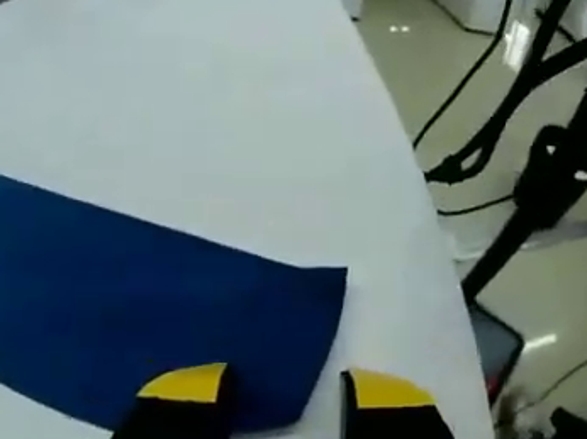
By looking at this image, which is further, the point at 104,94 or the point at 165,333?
the point at 104,94

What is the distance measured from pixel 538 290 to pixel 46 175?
1.201m

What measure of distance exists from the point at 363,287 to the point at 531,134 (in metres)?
1.709

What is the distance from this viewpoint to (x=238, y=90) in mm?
240

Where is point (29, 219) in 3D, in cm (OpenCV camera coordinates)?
(-15.0, 0.2, 16.6)

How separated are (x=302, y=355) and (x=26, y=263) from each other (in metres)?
0.144

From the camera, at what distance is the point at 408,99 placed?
4.965 ft

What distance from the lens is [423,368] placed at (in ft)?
0.411

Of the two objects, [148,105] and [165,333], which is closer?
[165,333]

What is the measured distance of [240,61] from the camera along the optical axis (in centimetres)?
26.7

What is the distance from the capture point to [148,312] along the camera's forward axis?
137 mm

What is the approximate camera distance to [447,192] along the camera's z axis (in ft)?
3.891

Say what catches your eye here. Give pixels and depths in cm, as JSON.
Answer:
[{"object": "blue sleeve", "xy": [92, 282], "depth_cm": 14.3}]

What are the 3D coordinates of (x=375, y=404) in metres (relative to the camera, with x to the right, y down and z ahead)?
(0.022, 0.049, 0.085)

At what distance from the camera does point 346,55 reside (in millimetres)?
274

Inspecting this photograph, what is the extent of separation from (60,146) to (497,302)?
1069mm

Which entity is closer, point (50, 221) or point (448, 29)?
point (50, 221)

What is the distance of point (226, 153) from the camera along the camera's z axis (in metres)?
0.199
